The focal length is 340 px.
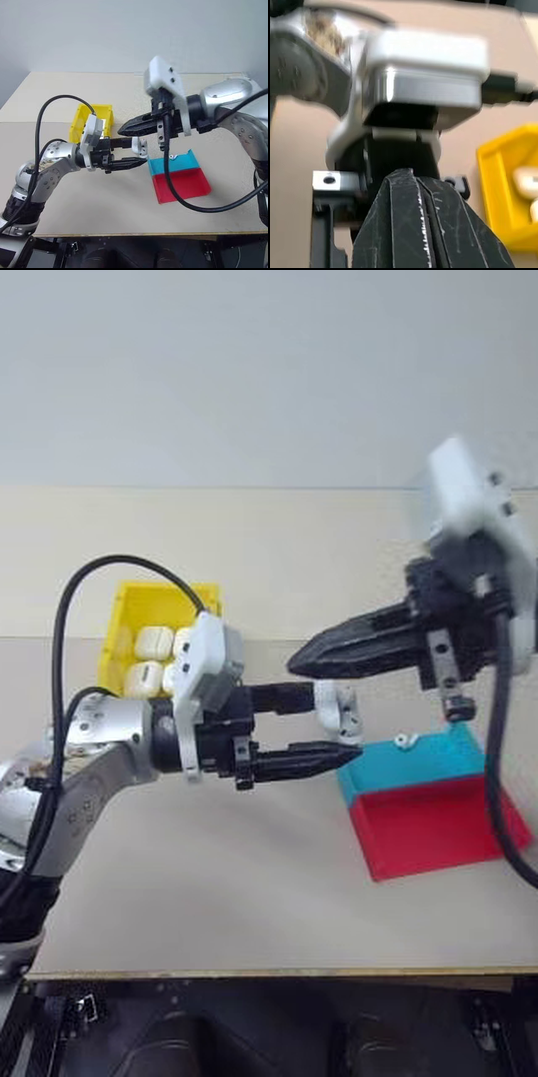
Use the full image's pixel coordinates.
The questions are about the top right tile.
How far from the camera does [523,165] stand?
379 mm

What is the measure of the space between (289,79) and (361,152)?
0.112 metres

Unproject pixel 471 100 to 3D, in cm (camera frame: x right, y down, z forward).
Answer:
(2.4, -1.2, 12.6)

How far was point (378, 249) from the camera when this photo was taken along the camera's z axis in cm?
6.3

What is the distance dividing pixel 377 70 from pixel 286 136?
0.956ft

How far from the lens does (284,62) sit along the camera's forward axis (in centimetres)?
23.7

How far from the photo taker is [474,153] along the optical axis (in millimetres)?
403

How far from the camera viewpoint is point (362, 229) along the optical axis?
69mm

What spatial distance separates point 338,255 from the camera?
0.136 metres

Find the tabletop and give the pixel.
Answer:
[292, 215]

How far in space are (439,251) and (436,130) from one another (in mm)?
97

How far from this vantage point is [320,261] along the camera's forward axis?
0.432 ft

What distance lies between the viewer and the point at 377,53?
4.76 inches

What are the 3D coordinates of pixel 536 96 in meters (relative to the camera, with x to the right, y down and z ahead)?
(0.066, -0.019, 0.175)

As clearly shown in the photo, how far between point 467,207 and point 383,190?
0.77 inches

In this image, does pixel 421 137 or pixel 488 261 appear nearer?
pixel 488 261

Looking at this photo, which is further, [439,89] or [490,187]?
[490,187]

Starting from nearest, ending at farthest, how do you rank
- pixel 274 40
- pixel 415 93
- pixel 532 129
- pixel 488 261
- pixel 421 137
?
pixel 488 261, pixel 415 93, pixel 421 137, pixel 274 40, pixel 532 129
